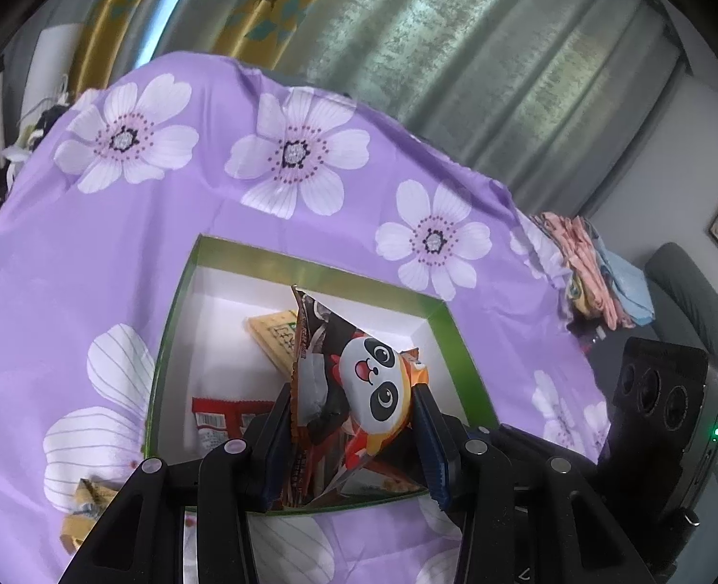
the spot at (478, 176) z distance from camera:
0.48 m
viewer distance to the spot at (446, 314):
0.32 m
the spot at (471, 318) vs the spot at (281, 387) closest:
the spot at (281, 387)
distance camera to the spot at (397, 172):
0.48 m
